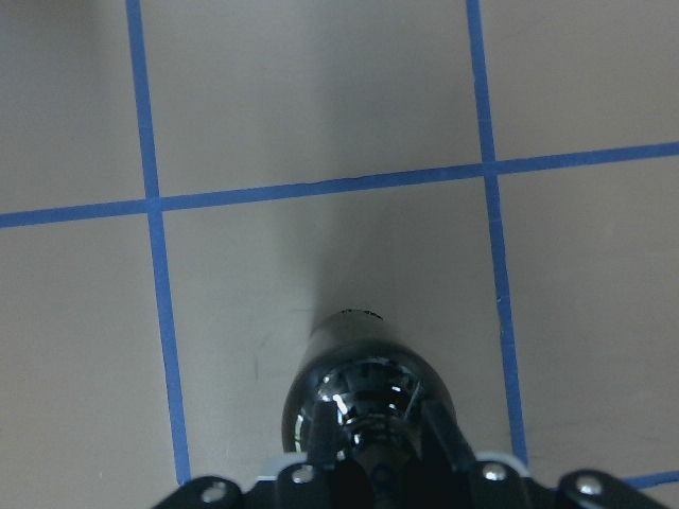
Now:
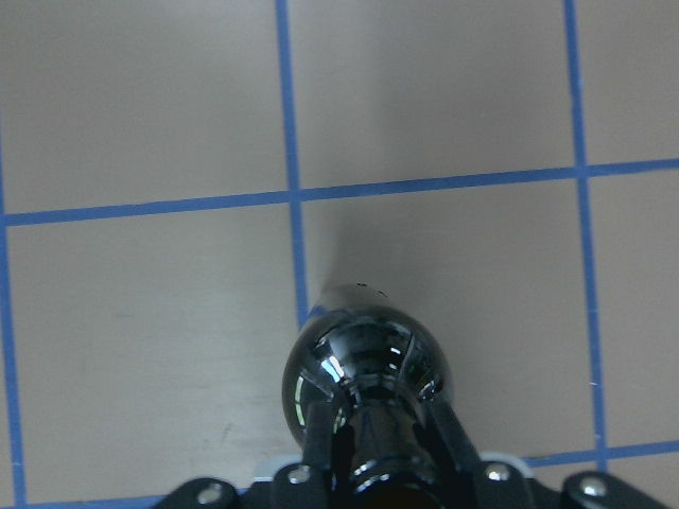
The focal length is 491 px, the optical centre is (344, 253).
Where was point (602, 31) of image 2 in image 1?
out of view
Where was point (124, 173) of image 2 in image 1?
[318, 145]
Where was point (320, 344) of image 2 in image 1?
moved
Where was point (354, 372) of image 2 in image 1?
moved
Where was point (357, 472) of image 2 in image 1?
out of view
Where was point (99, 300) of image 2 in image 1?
[293, 293]
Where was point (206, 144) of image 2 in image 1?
[410, 109]
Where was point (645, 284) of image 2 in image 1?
out of view
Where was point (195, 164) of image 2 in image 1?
[399, 133]
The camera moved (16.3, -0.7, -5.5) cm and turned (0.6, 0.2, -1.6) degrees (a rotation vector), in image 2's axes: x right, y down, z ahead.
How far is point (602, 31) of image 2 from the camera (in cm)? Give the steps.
In image 1: out of view, so can't triangulate
Depth by eye ~ 41.9 cm
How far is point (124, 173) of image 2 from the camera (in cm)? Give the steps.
In image 1: (318, 145)
Lens distortion: small
With the camera's turn undone = (318, 145) rotated by (-0.6, -0.2, 1.6) degrees = (319, 150)
Disparity in x = 319 - 124 = 195 px
Pixels from centre = 319 - 344 = -25 px
Depth = (focal length * move right - pixels from centre * move ahead) / disparity = (491 * 16.3 - (-25) * (-5.5)) / 195 = (8003.3 - 137.5) / 195 = 7865.8 / 195 = 40.3 cm
